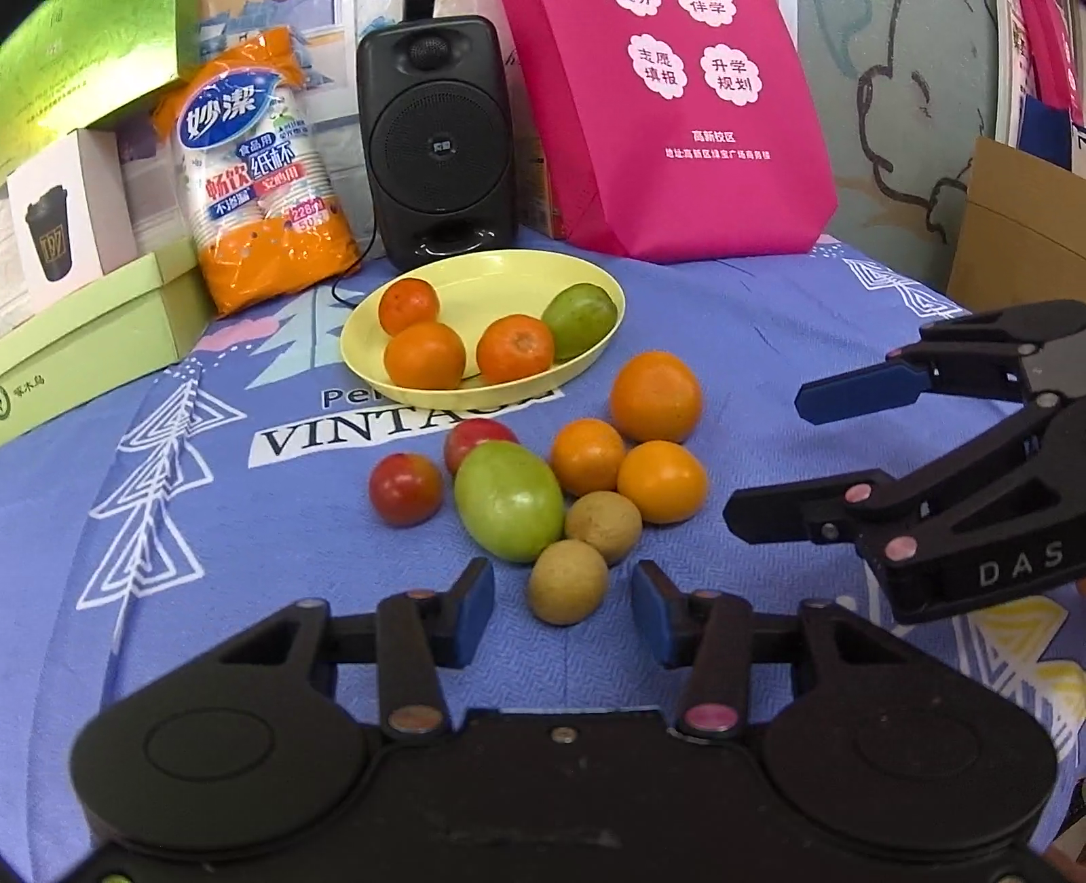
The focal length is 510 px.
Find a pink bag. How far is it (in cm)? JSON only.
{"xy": [672, 123], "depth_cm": 37.5}
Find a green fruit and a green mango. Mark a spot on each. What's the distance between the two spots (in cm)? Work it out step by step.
Green fruit: pixel (582, 320), depth ~ 27.5 cm
Green mango: pixel (508, 500), depth ~ 17.2 cm
Difference in the image plane ~ 9.4 cm
Depth difference = 27.5 - 17.2 = 10.3 cm
Straight-line distance = sqrt(difference in the image plane**2 + depth difference**2) = sqrt(9.4**2 + 10.3**2) = 13.9 cm
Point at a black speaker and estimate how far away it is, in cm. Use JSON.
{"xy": [435, 136], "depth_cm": 35.0}
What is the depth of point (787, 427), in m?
0.24
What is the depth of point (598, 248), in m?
0.40
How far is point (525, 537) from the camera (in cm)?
16.9
